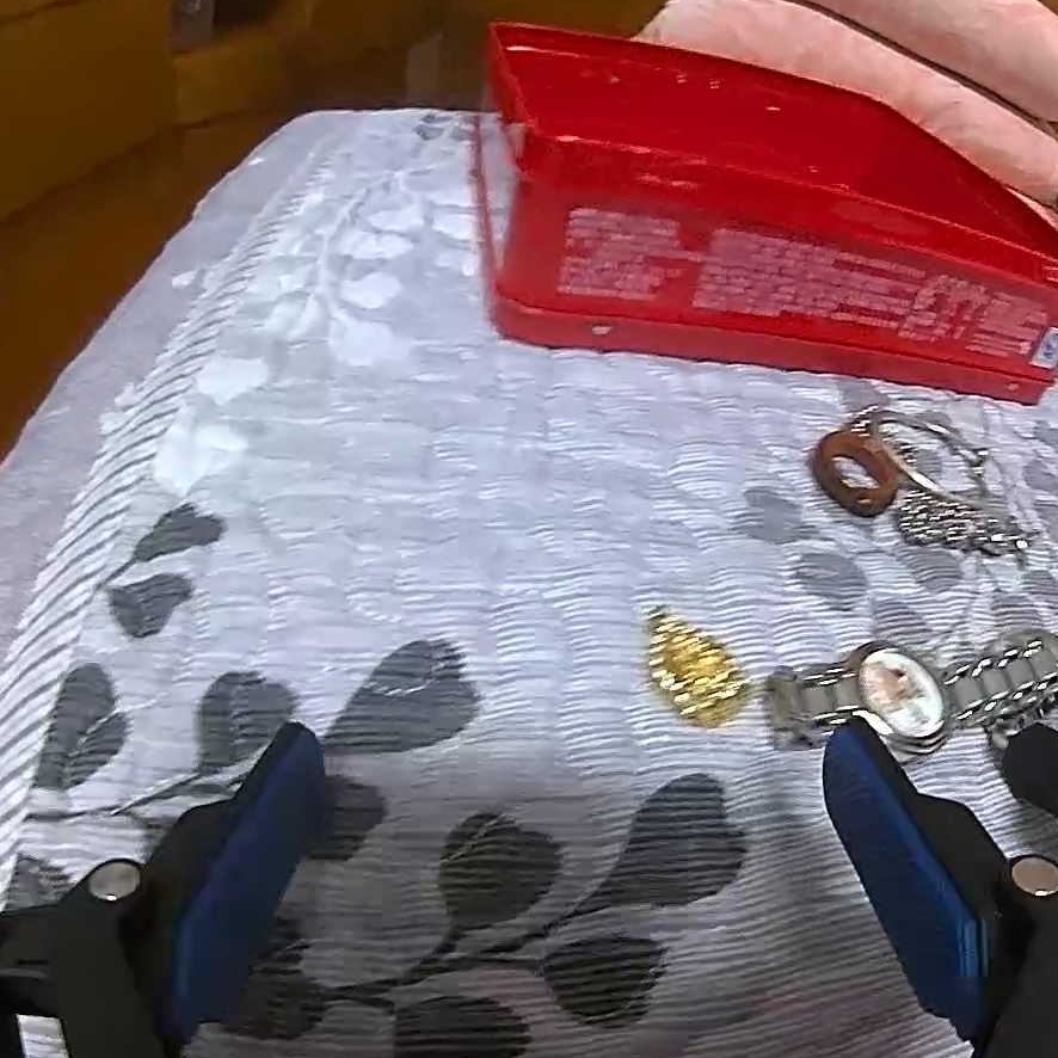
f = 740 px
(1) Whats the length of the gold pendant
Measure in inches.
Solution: roughly 1.1 inches
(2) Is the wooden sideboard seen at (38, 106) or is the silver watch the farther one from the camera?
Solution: the wooden sideboard
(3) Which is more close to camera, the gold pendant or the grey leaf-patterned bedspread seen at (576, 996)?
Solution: the grey leaf-patterned bedspread
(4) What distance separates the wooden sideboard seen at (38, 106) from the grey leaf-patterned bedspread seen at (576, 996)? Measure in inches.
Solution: roughly 65.3 inches
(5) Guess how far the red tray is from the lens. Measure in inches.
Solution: roughly 7.7 inches
